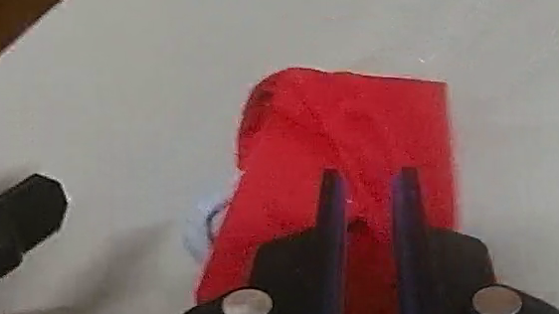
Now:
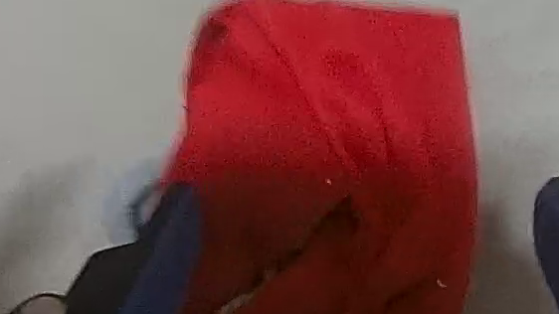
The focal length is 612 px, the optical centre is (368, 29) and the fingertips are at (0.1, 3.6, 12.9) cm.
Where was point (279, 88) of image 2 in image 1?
[317, 139]
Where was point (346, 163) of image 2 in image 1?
[367, 192]
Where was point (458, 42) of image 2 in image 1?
[444, 102]
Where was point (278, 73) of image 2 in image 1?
[316, 127]
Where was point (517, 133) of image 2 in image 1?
[501, 173]
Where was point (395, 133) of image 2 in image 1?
[402, 169]
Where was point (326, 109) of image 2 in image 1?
[352, 152]
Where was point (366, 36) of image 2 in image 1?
[376, 98]
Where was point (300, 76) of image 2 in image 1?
[327, 127]
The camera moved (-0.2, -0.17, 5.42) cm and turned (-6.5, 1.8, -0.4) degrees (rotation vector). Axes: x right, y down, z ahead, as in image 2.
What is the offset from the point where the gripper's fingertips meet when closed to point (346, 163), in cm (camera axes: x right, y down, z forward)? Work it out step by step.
Same point in image 1: (367, 192)
Lens distortion: small
Corrected for the turn = (367, 192) rotated by (6.5, -1.8, 0.4) degrees = (347, 120)
Disparity in y = 120 - 163 = -43 px
Pixels from centre = 120 - 29 = 91 px
Depth = (focal length * move down - pixels from centre * move ahead) / disparity = (612 * (-0.17) - 91 * 5.42) / (-43) = (-104.04 - 493.22) / (-43) = -597.26 / (-43) = 13.9 cm
Right of the camera = (x - centre x) * depth / focal length = (346 - 368) * 13.9 / 612 = -0.5 cm
Down from the camera = (y - centre y) * depth / focal length = (163 - 29) * 13.9 / 612 = 3.0 cm
From the fingertips = (right, down, depth) - fingertips = (-0.5, 3.0, 13.9) - (0.1, 3.6, 12.9) = (-0.6, -0.6, 1.0) cm
Between the fingers? maybe
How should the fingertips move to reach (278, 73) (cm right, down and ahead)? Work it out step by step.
Same point in image 1: (316, 127)
Lens distortion: too large to triangulate
Depth by eye ≈ 14.1 cm
Right of the camera = (x - centre x) * depth / focal length = (278 - 368) * 14.1 / 612 = -2.1 cm
Down from the camera = (y - centre y) * depth / focal length = (73 - 29) * 14.1 / 612 = 1.0 cm
From the fingertips = (right, down, depth) - fingertips = (-2.1, 1.0, 14.1) - (0.1, 3.6, 12.9) = (-2.2, -2.6, 1.2) cm
Between the fingers? no
